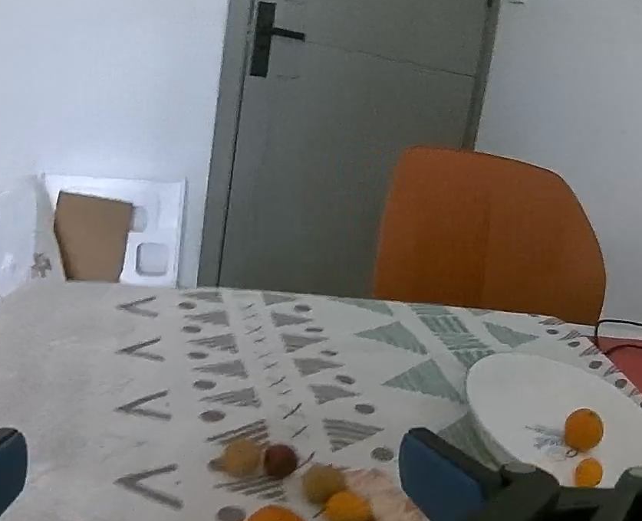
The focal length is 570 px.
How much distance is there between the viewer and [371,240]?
6.646 feet

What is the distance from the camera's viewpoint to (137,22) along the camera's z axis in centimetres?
158.1

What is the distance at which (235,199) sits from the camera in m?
1.852

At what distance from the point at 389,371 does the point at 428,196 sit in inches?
17.99

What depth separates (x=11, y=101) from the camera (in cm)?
156.1

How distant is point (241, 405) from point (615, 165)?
4.058 feet

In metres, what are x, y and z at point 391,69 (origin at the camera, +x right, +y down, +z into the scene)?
(0.248, -0.630, 1.817)

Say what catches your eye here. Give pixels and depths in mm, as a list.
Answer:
- small orange fruit [345, 508]: 348 mm
- smaller orange fruit [587, 470]: 413 mm
- red fruit [281, 460]: 379 mm
- white plate [529, 392]: 529 mm
- orange chair [490, 238]: 1012 mm
- grey door [367, 39]: 1761 mm

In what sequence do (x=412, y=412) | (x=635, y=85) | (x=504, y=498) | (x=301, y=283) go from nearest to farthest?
(x=504, y=498) < (x=412, y=412) < (x=635, y=85) < (x=301, y=283)

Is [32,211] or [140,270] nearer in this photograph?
[32,211]

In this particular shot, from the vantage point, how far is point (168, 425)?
0.403m

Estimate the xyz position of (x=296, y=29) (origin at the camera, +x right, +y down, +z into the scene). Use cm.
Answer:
(-5.6, -72.5, 169.6)

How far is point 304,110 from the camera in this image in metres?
1.800

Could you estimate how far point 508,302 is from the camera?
1.014 m

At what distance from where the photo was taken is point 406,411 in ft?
1.583

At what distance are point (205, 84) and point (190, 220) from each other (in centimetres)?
45.1

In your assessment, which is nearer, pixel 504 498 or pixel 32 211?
pixel 504 498

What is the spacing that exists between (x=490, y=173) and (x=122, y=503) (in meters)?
0.876
